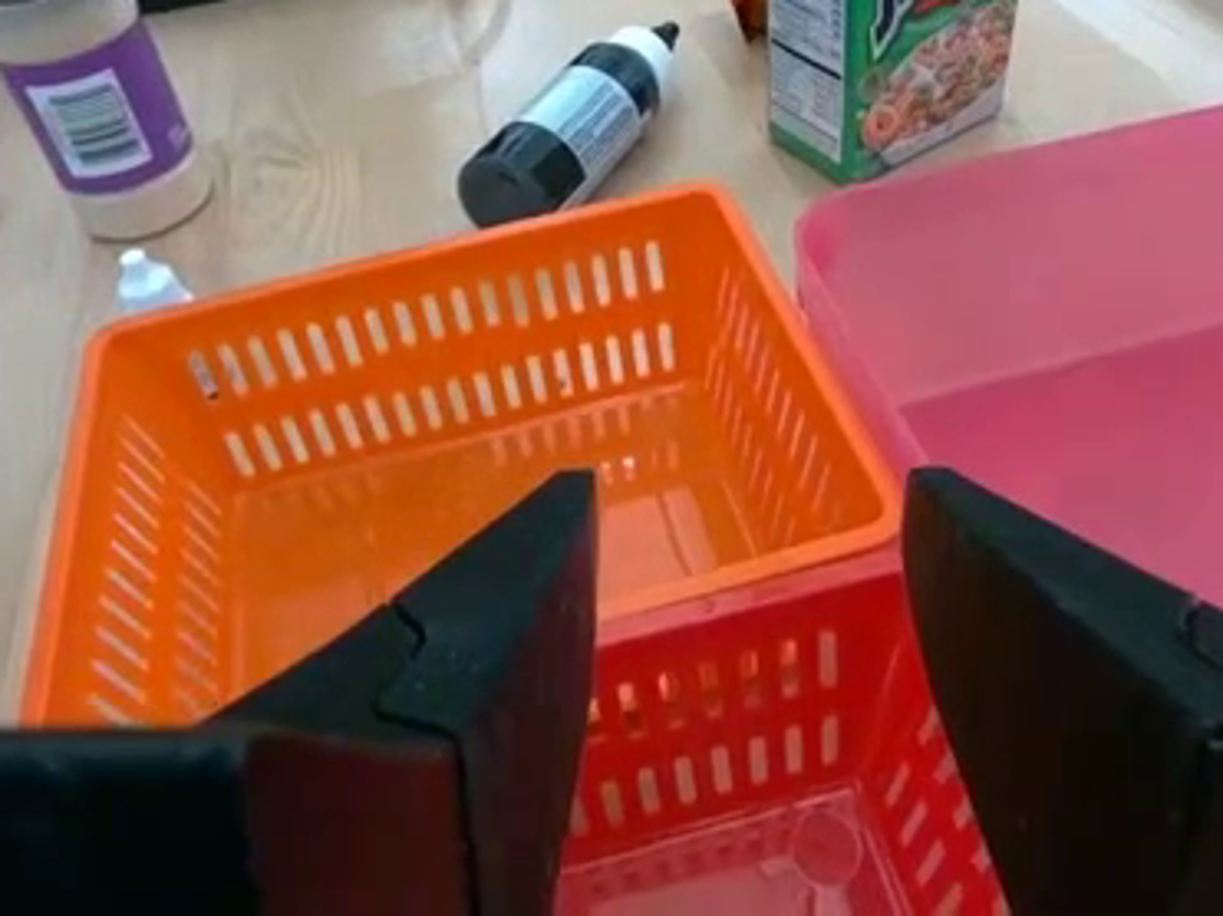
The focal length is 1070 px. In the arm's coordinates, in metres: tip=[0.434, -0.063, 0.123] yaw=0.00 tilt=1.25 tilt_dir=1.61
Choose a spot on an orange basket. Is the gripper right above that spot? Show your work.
Orange basket: at (328, 416)
Where the gripper would land: below the image
Error right in the image ~ -0.103 m
Error up in the image ~ 0.121 m
Image right, in the arm's axes = (cos(yaw), sin(yaw)) = (cos(0.00), sin(0.00)) = (1.000, 0.000)
Image up, in the arm's axes = (-sin(yaw), cos(yaw)) = (0.000, 1.000)
Move = error right * image right + error up * image up = -0.103 * (1.000, 0.000) + 0.121 * (0.000, 1.000) = (-0.103, 0.121) m
Target = tip + move = (0.434, -0.063) + (-0.103, 0.121) = (0.331, 0.058) m
Length of the move = sqrt((-0.103)**2 + 0.121**2) = 0.159 m
Lined up (within 0.02 m)? 0.159 >= 0.02, so no
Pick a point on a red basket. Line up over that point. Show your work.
Red basket: at (766, 799)
Where the gripper would land: below the image
Error right in the image ~ -0.001 m
Error up in the image ~ 0.027 m
Image right, in the arm's axes = (cos(yaw), sin(yaw)) = (cos(0.00), sin(0.00)) = (1.000, 0.000)
Image up, in the arm's axes = (-sin(yaw), cos(yaw)) = (0.000, 1.000)
Move = error right * image right + error up * image up = -0.001 * (1.000, 0.000) + 0.027 * (0.000, 1.000) = (-0.001, 0.027) m
Target = tip + move = (0.434, -0.063) + (-0.001, 0.027) = (0.433, -0.036) m
Length of the move = sqrt((-0.001)**2 + 0.027**2) = 0.027 m
Already lined up (within 0.02 m)? 0.027 >= 0.02, so no
